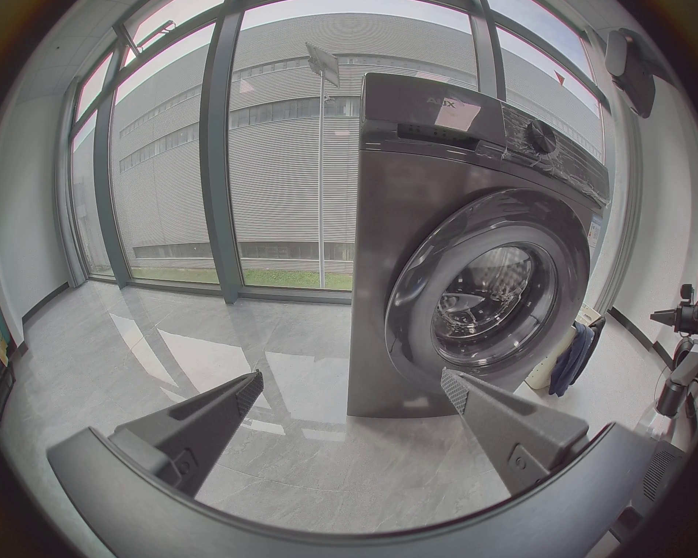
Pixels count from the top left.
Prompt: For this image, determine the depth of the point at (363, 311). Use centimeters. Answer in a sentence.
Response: It's about 34.8 cm away.

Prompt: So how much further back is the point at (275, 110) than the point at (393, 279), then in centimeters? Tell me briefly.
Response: About 43.6 cm.

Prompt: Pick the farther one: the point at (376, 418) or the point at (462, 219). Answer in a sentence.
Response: It would be the point at (376, 418).

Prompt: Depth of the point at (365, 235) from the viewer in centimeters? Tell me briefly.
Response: About 28.7 cm.

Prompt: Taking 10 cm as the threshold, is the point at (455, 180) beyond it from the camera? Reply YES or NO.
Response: YES

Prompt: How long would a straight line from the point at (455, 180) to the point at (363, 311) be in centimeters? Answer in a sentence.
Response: It's about 26.4 cm.

